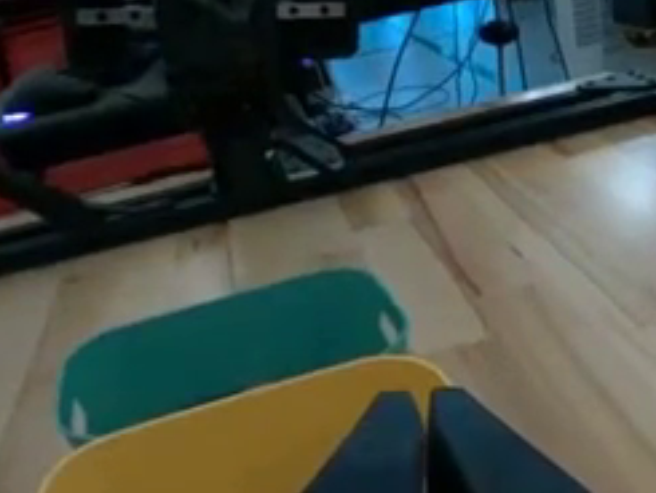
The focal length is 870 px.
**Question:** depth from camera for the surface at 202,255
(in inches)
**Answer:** Roughly 26.8 inches.

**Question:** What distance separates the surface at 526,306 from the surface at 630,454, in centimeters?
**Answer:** Straight line: 14.5 centimeters.

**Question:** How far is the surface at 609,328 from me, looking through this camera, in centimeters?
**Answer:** The camera is 45.2 centimeters from the surface at 609,328.

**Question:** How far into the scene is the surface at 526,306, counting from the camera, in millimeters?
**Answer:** Somewhere near 493 millimeters.

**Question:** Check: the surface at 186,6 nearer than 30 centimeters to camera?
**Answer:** No.

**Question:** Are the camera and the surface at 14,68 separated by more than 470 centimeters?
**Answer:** No.

